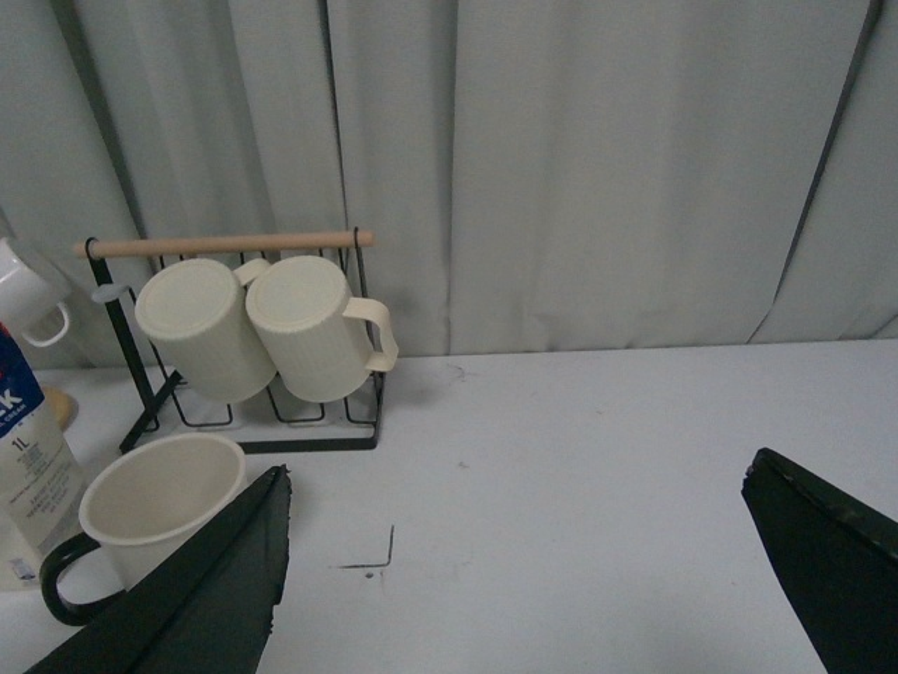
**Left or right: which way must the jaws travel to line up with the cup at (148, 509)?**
left

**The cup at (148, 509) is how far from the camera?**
0.375 m

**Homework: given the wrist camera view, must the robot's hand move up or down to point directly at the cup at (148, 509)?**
down

